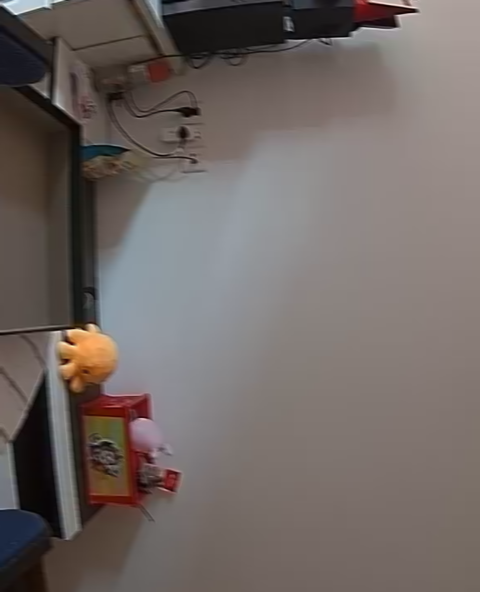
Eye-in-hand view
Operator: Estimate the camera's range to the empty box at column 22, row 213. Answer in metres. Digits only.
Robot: 0.60
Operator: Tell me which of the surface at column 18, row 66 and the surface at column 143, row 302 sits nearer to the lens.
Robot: surface at column 18, row 66
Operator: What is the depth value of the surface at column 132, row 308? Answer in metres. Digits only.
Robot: 1.68
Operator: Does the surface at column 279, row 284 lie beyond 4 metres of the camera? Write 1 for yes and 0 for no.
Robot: 0
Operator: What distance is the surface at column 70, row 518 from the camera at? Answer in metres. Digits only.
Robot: 1.33
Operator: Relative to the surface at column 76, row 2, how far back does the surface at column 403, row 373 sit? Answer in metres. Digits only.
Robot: 0.47
